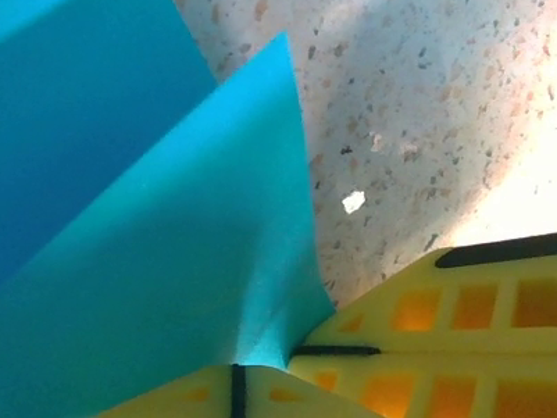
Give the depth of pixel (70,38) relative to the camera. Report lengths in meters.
Somewhere near 0.066 meters.
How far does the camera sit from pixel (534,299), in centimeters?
Roughly 9.9 centimeters.
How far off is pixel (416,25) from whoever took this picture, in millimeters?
The depth is 108 millimeters.
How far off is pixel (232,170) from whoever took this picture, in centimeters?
About 8.7 centimeters from the camera.
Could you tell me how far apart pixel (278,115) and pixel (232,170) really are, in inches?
Best guess: 0.5 inches.
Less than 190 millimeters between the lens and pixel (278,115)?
Yes
